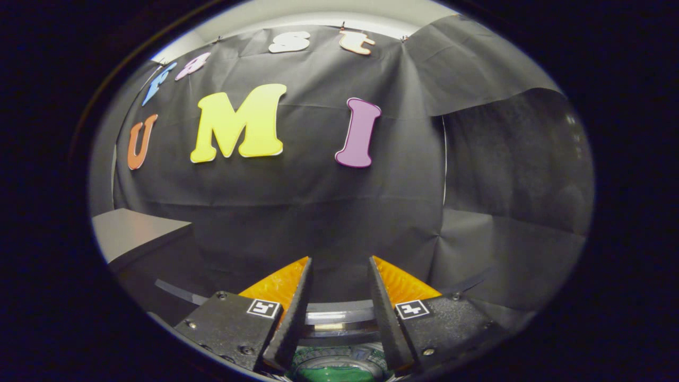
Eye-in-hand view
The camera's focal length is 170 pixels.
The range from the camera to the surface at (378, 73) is 0.527m.
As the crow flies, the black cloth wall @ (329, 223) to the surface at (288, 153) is 0.303m.
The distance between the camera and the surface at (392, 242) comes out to 0.593m.
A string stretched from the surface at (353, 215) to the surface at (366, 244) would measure 0.142m.
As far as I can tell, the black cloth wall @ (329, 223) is 0.584m from the camera.
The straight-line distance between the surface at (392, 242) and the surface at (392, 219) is 0.101m.
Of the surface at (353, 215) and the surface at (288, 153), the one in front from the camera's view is the surface at (288, 153).
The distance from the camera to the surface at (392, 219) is 0.593m.
